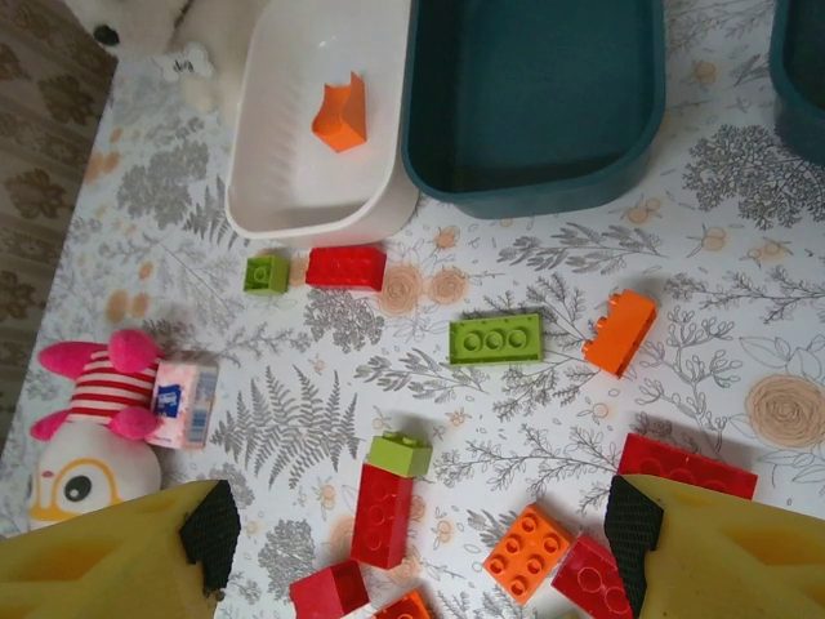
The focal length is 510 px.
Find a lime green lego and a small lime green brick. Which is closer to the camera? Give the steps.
Lime green lego: at (508, 338), depth ≈ 33.8 cm
Small lime green brick: at (267, 271), depth ≈ 43.7 cm
Compare the depths: 33.8 < 43.7
Closer: lime green lego
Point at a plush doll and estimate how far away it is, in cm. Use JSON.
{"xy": [96, 464], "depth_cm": 41.5}
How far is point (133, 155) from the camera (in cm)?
61.3
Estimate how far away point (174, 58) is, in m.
0.448
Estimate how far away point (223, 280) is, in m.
0.490
